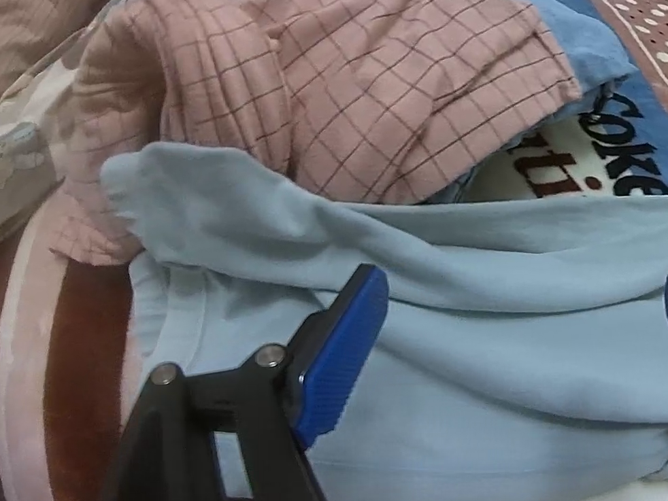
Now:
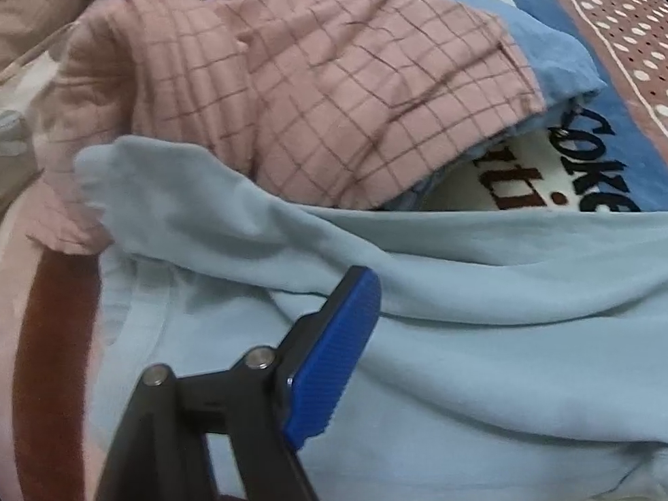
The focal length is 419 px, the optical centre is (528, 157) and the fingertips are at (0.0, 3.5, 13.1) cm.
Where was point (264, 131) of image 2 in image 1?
[302, 129]
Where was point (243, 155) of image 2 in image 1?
[281, 155]
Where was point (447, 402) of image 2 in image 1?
[497, 392]
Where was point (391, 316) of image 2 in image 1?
[437, 309]
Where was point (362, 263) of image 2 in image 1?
[406, 258]
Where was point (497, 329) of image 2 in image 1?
[542, 317]
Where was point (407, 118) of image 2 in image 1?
[450, 110]
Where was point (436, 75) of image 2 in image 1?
[476, 66]
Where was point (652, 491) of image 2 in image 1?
out of view
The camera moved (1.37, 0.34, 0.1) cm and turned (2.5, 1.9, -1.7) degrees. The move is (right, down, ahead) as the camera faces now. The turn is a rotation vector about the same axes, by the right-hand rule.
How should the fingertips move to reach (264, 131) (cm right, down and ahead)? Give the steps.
In image 1: (302, 129)
Lens distortion: too large to triangulate
Estimated depth ≈ 16.1 cm
Right of the camera ≈ -11.8 cm
Down from the camera ≈ -1.2 cm
From the fingertips = (right, down, depth) − fingertips = (-11.8, -1.2, 16.1) − (0.0, 3.5, 13.1) = (-11.8, -4.7, 3.0) cm
Is that point where the fingertips would close? no
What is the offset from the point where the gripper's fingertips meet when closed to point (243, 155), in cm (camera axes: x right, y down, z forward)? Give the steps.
In image 1: (281, 155)
Lens distortion: too large to triangulate
Estimated depth ≈ 15.4 cm
Right of the camera ≈ -12.6 cm
Down from the camera ≈ -0.1 cm
From the fingertips = (right, down, depth) − fingertips = (-12.6, -0.1, 15.4) − (0.0, 3.5, 13.1) = (-12.6, -3.6, 2.3) cm
Is that point where the fingertips would close? no
